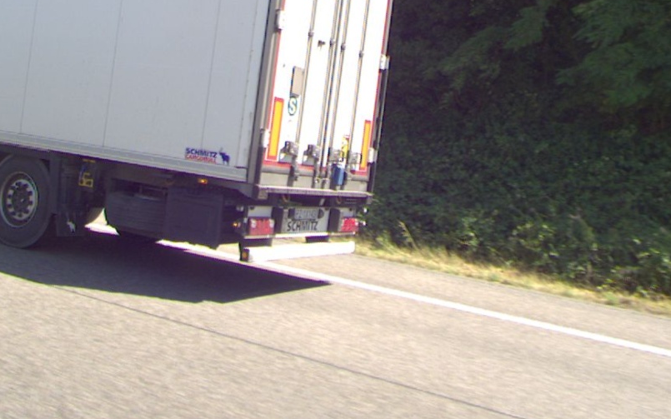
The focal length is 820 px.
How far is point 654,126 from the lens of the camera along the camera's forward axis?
1749cm

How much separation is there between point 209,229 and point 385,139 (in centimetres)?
189

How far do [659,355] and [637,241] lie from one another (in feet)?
18.3

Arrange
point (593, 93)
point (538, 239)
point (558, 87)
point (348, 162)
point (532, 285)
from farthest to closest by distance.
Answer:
point (558, 87)
point (593, 93)
point (538, 239)
point (532, 285)
point (348, 162)

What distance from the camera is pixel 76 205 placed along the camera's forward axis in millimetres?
8489

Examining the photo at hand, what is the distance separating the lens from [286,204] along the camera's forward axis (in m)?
7.85

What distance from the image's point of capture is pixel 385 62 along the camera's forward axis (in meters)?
7.80

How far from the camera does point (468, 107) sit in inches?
739

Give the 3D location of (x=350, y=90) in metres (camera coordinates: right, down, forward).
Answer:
(0.12, -0.95, 6.76)

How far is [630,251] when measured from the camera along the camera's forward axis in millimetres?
13613

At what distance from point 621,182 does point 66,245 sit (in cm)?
1087

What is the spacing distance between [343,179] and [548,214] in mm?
8816

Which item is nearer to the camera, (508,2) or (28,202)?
(28,202)

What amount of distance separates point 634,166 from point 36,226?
11083 millimetres

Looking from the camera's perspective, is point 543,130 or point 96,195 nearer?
point 96,195

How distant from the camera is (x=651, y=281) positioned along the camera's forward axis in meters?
13.2

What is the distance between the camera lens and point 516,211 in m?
15.4

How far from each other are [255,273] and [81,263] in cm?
211

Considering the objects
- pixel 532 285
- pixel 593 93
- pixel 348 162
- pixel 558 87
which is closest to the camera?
pixel 348 162

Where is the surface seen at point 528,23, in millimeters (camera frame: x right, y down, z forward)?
(3584, -3380, 15580)

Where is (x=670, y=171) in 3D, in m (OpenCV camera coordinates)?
(6.03, -0.71, 15.49)

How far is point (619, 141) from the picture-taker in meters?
15.8

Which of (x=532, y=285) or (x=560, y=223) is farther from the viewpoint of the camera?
(x=560, y=223)
